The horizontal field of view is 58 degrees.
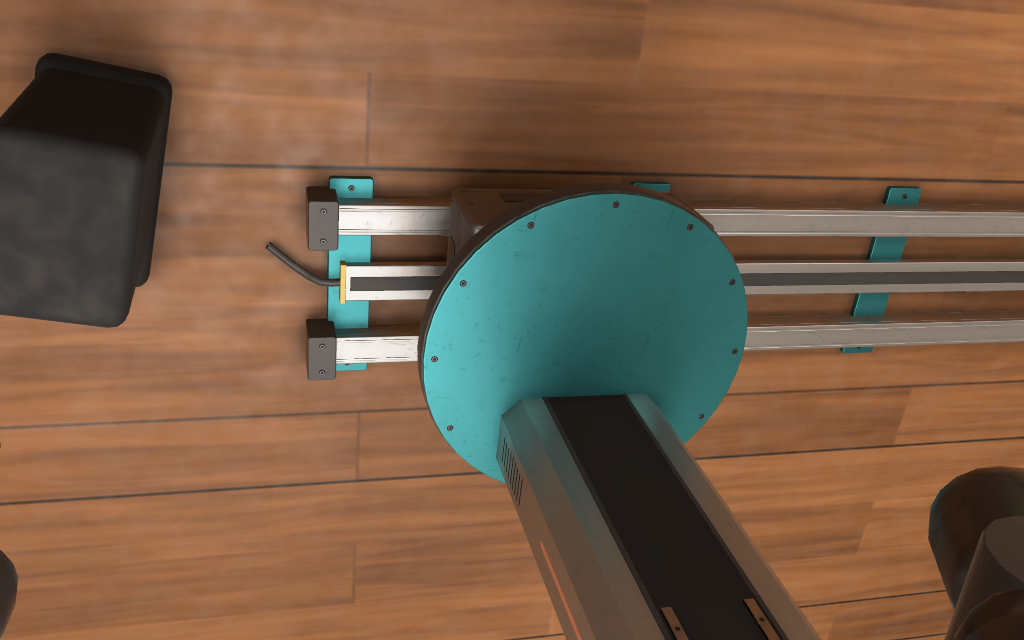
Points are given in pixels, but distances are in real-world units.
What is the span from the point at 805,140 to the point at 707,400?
17.43 inches

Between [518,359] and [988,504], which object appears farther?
[518,359]

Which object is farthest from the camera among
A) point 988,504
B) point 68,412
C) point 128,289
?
point 68,412

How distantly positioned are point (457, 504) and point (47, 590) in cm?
65.1

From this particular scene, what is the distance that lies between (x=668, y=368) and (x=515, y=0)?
0.520 meters

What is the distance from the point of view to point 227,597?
1534 millimetres

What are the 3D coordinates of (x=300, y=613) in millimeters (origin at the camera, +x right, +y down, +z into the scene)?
(-361, 501, 1587)

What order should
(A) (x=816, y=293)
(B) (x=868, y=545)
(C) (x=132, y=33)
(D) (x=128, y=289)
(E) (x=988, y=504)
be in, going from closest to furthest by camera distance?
(E) (x=988, y=504) → (D) (x=128, y=289) → (C) (x=132, y=33) → (A) (x=816, y=293) → (B) (x=868, y=545)

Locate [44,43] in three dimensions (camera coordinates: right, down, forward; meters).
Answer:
(-0.552, -0.327, 1.098)

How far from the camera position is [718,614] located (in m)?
0.874

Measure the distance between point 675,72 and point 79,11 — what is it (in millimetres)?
768

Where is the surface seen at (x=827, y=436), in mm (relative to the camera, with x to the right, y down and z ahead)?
(576, 213, 1696)

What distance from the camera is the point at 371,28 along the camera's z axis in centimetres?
117.9

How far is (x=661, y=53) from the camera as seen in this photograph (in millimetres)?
1287

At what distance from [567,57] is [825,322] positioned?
63.4cm

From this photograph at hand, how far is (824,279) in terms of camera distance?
4.910 feet

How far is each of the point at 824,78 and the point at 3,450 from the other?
4.264 feet

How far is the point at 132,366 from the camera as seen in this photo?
1.309m

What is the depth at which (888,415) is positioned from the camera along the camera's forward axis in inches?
67.29

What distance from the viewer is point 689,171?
1.381 metres

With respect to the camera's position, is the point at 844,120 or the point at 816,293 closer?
the point at 844,120

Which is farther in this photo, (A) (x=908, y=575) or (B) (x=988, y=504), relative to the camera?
(A) (x=908, y=575)

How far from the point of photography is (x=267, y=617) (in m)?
1.574
